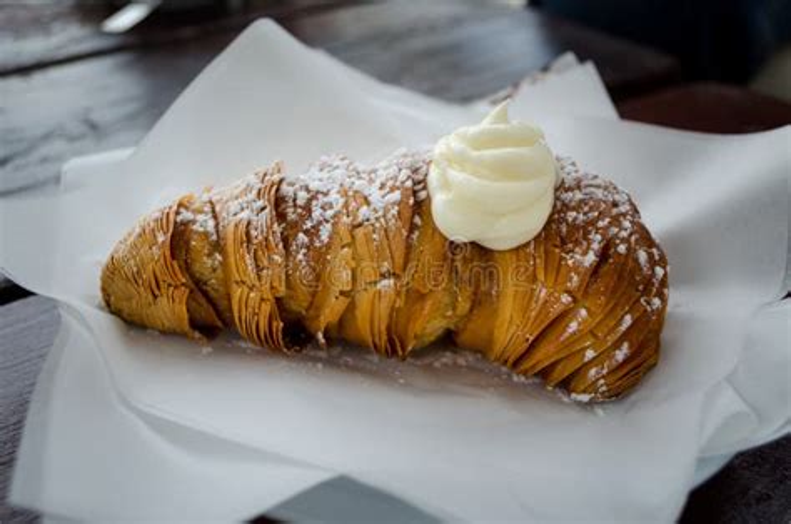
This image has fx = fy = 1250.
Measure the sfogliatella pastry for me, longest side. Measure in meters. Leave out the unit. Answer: 0.150
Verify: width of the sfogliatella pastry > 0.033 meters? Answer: Yes
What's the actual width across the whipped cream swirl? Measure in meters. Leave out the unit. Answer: 0.035
